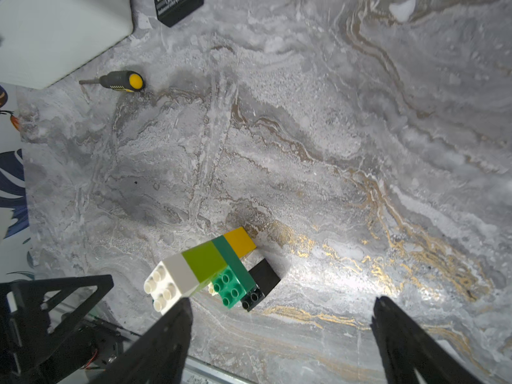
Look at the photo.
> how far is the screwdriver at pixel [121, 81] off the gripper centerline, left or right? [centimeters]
24.1 left
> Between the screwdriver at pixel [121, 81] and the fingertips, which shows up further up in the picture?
the screwdriver at pixel [121, 81]
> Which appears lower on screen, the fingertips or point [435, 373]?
point [435, 373]
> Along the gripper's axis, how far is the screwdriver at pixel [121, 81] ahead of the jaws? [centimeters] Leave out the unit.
27.8
